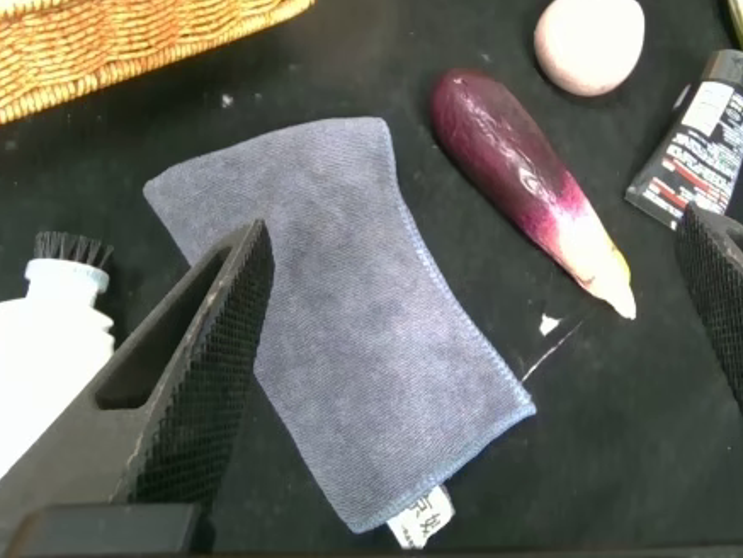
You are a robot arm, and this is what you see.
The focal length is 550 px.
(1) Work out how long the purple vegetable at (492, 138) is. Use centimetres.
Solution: about 16.1 cm
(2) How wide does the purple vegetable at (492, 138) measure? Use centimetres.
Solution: about 3.9 cm
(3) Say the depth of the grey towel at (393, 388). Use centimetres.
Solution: about 23.4 cm
